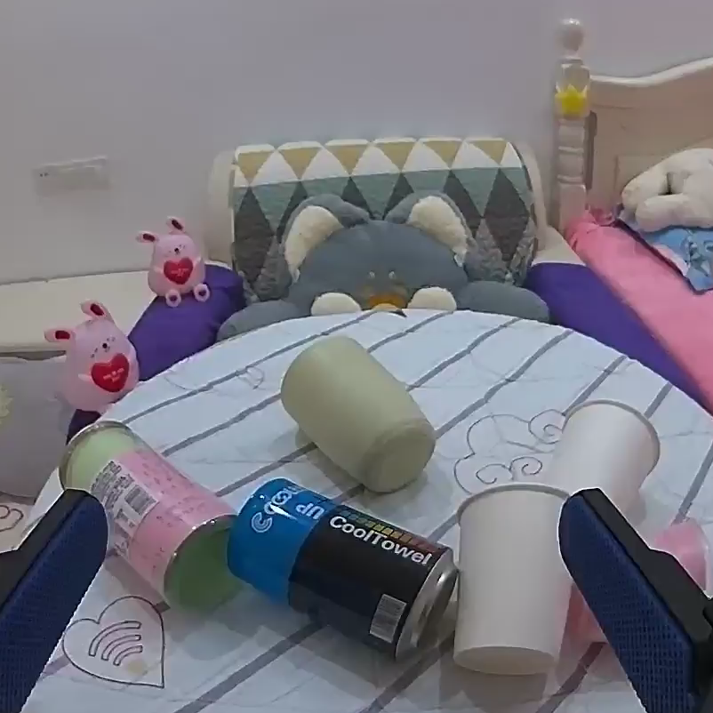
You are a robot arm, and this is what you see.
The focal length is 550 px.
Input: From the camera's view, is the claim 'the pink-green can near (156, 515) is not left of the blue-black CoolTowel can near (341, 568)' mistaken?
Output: Yes.
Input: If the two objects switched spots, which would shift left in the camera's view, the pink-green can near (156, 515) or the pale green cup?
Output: The pale green cup.
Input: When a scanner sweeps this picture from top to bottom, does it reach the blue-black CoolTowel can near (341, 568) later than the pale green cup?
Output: Yes.
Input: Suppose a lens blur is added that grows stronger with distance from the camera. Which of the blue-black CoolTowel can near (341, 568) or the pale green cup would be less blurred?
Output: The blue-black CoolTowel can.
